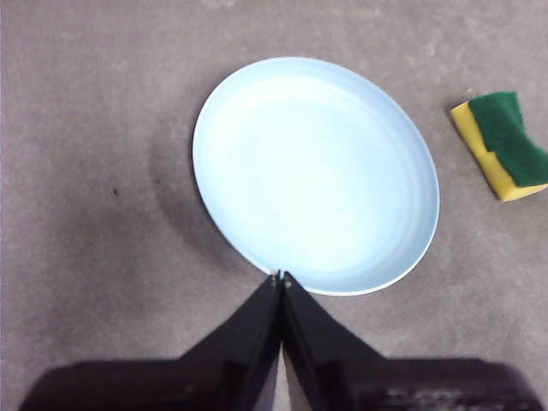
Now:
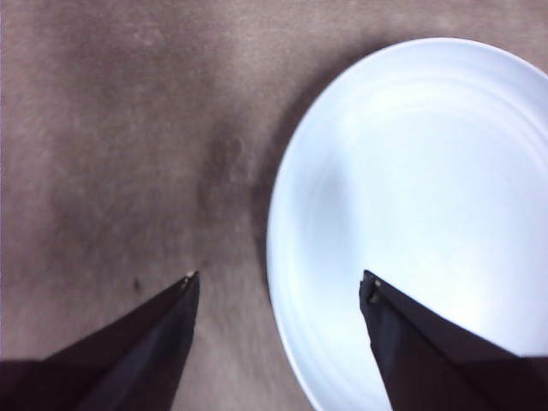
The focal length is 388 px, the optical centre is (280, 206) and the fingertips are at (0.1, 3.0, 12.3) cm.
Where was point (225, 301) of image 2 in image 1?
[172, 202]
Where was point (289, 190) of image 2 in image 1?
[209, 141]
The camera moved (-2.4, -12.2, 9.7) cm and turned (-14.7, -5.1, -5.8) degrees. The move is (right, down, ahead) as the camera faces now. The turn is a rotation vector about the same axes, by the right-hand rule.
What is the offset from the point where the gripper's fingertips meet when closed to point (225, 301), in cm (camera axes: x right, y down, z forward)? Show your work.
In image 1: (172, 202)
Lens distortion: small
With the camera's turn undone = (172, 202) rotated by (14.7, 5.1, 5.8) degrees = (211, 92)
Shift in y = 92 - 301 = -209 px
Pixels from centre = 92 - 206 = -114 px
Depth = (focal length * move down - pixels from centre * move ahead) / shift = (388 * (-12.2) - (-114) * 9.7) / (-209) = (-4733.6 - (-1105.8)) / (-209) = -3627.8 / (-209) = 17.4 cm
Right of the camera = (x - centre x) * depth / focal length = (225 - 280) * 17.4 / 388 = -2.5 cm
Down from the camera = (y - centre y) * depth / focal length = (301 - 206) * 17.4 / 388 = 4.3 cm
From the fingertips = (right, down, depth) - fingertips = (-2.5, 4.3, 17.4) - (0.1, 3.0, 12.3) = (-2.6, 1.3, 5.1) cm
Between the fingers? no
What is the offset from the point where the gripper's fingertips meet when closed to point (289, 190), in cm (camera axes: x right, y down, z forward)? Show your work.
In image 1: (209, 141)
Lens distortion: small
With the camera's turn undone = (209, 141) rotated by (14.7, 5.1, 5.8) degrees = (253, 27)
Shift in y = 27 - 190 = -163 px
Pixels from centre = 27 - 206 = -179 px
Depth = (focal length * move down - pixels from centre * move ahead) / shift = (388 * (-12.2) - (-179) * 9.7) / (-163) = (-4733.6 - (-1736.3)) / (-163) = -2997.3 / (-163) = 18.4 cm
Right of the camera = (x - centre x) * depth / focal length = (289 - 280) * 18.4 / 388 = 0.4 cm
Down from the camera = (y - centre y) * depth / focal length = (190 - 206) * 18.4 / 388 = -0.8 cm
From the fingertips = (right, down, depth) - fingertips = (0.4, -0.8, 18.4) - (0.1, 3.0, 12.3) = (0.3, -3.8, 6.1) cm
Between the fingers? no
